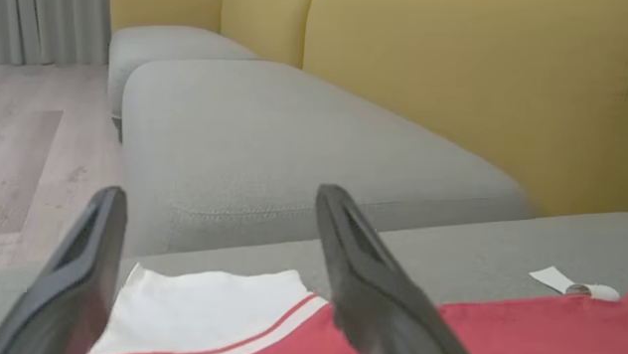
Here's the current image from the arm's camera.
is point [134, 56] nearer to camera compared to point [445, 5]
Yes or no?
No.
Compute the depth difference, point [81, 126] minus point [283, 209]. [cm]
Something like 125.6 cm.
what's the gap in depth from point [612, 4] to point [9, 86]
[cm]
Something like 170.0 cm.
From where this photo was taken, how far away is point [392, 100] (cm)?
Looks like 115.9 cm.
